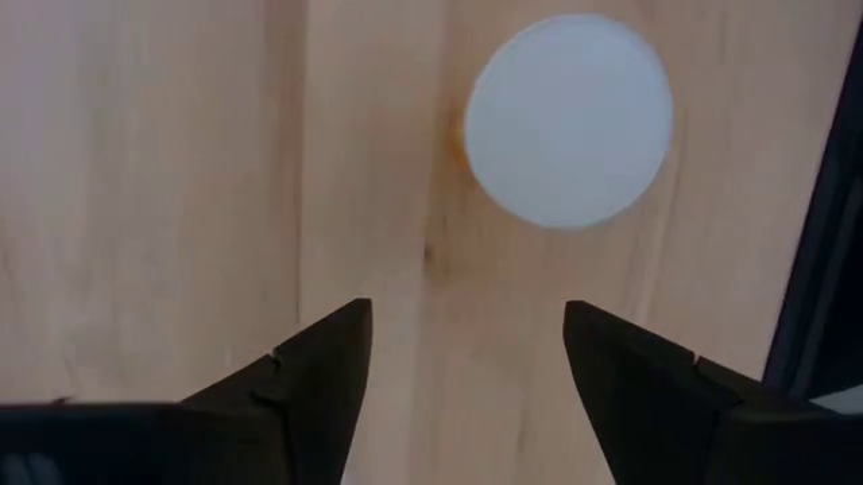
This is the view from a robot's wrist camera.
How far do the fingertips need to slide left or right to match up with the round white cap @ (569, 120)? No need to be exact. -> 0.02 m to the right, roughly.
